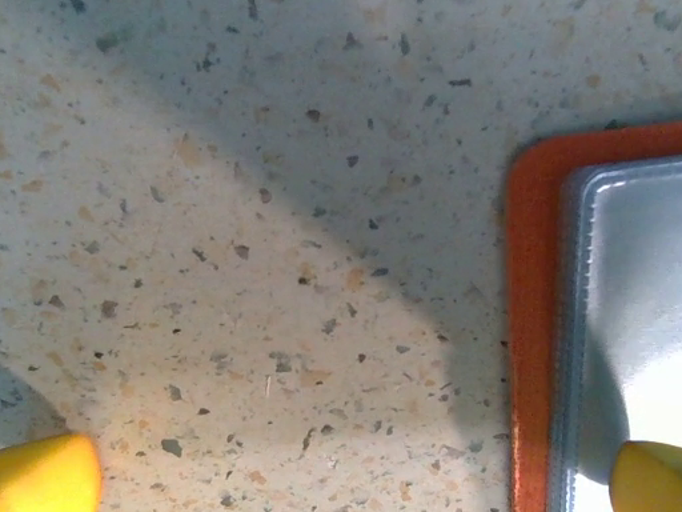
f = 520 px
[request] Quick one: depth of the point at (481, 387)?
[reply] It's 9.2 cm away.
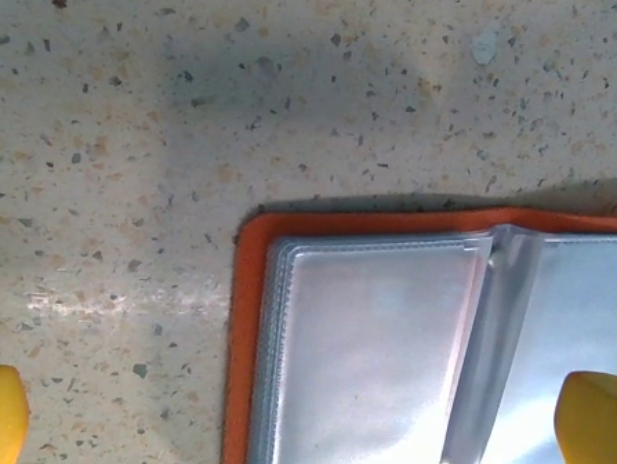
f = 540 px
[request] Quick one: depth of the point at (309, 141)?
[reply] It's 12.6 cm away.
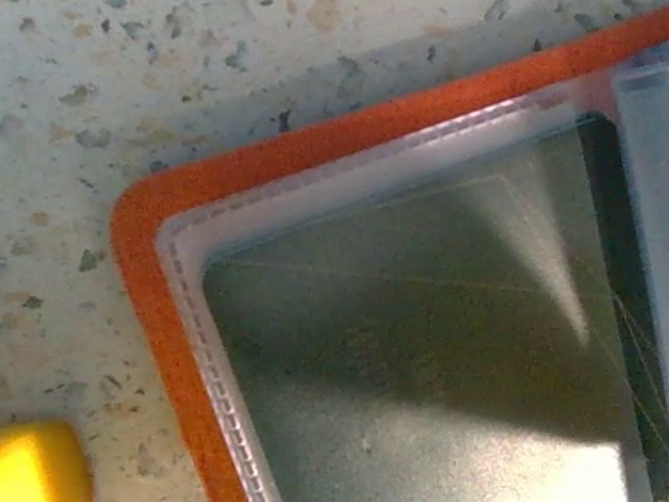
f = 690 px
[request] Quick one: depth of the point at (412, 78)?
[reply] It's 8.9 cm away.
